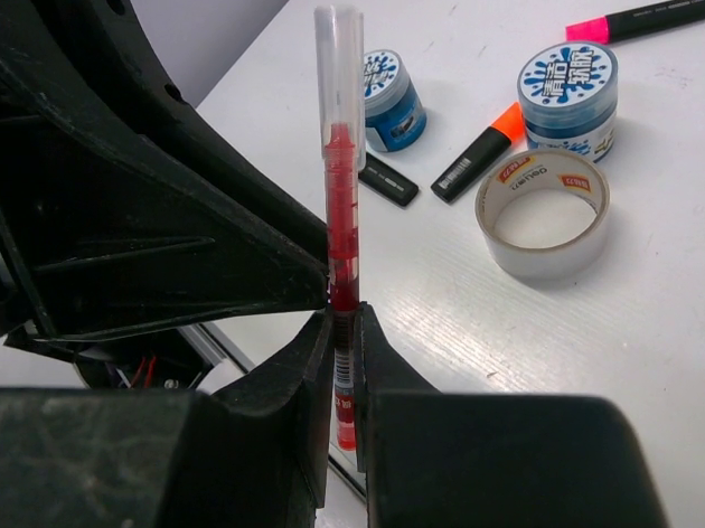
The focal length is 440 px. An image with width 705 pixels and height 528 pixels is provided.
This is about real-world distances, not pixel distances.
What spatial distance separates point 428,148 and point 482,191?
11.6 centimetres

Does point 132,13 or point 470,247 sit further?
point 470,247

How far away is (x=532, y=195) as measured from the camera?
34.2 cm

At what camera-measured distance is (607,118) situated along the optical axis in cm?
29.7

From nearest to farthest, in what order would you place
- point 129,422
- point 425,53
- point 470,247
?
point 129,422, point 470,247, point 425,53

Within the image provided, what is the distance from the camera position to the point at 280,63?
0.593m

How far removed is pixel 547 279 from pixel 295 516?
0.909ft

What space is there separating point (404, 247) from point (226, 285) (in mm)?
259

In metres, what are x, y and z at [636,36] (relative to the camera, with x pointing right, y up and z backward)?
(0.241, 0.194, -0.361)

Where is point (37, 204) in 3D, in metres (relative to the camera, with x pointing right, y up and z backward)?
(-0.085, 0.016, -0.119)

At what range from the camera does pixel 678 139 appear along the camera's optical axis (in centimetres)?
31.1

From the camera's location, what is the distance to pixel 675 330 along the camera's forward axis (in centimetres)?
26.1

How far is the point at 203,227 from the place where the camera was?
4.76 inches

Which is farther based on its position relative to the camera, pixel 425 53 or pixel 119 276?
pixel 425 53

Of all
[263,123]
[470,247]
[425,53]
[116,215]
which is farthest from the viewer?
[263,123]

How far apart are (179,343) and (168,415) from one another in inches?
16.64

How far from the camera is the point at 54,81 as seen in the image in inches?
4.23

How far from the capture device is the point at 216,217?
0.119m

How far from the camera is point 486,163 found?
0.365m

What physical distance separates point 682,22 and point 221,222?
423 millimetres

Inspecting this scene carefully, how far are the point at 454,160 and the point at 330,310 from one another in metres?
0.280

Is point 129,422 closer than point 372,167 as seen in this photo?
Yes

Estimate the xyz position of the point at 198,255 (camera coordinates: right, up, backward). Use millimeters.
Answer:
(-43, 2, -125)
